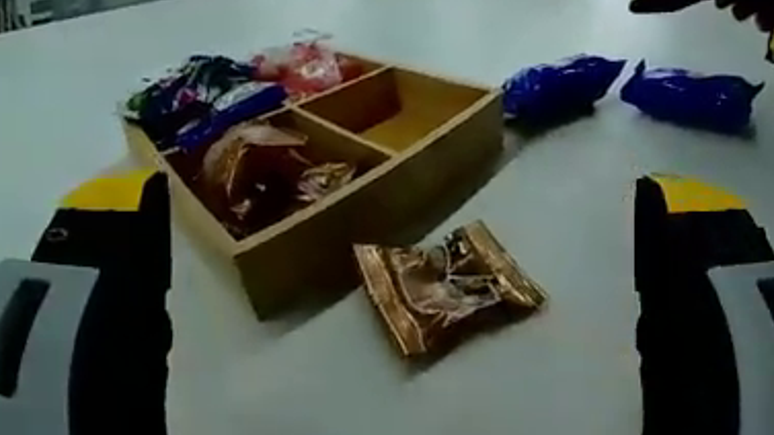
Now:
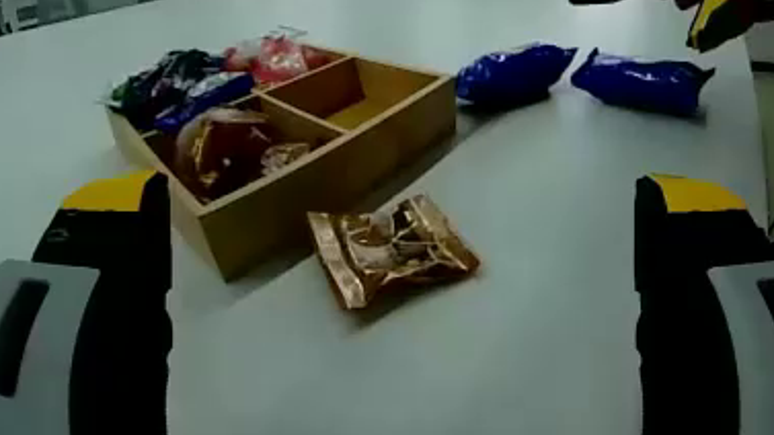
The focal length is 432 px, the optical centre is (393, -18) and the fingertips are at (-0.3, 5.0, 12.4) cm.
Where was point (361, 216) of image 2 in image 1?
[413, 247]
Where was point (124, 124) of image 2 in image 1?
[140, 135]
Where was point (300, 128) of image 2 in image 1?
[339, 146]
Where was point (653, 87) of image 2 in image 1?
[703, 102]
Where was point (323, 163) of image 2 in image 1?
[370, 189]
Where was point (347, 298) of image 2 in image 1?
[403, 342]
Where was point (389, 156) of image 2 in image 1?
[435, 178]
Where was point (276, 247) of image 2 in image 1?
[313, 278]
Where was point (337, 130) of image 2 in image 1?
[383, 151]
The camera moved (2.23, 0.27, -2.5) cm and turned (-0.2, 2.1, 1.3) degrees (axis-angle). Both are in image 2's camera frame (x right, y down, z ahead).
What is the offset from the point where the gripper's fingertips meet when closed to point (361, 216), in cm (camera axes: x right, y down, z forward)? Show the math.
Same point in image 1: (413, 247)
Lens distortion: too large to triangulate
Depth by eye ≈ 20.1 cm
Right of the camera ≈ -1.7 cm
Down from the camera ≈ 12.2 cm
From the fingertips = (right, down, depth) - fingertips = (-1.7, 12.2, 20.1) - (-0.3, 5.0, 12.4) = (-1.4, 7.2, 7.7) cm
Would the fingertips close on that exact spot? no
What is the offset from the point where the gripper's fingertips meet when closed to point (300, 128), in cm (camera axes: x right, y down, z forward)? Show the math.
Same point in image 1: (339, 146)
Lens distortion: too large to triangulate
Depth by eye ≈ 26.8 cm
Right of the camera ≈ -6.1 cm
Down from the camera ≈ 9.6 cm
From the fingertips = (right, down, depth) - fingertips = (-6.1, 9.6, 26.8) - (-0.3, 5.0, 12.4) = (-5.8, 4.6, 14.4) cm
Would the fingertips close on that exact spot? no
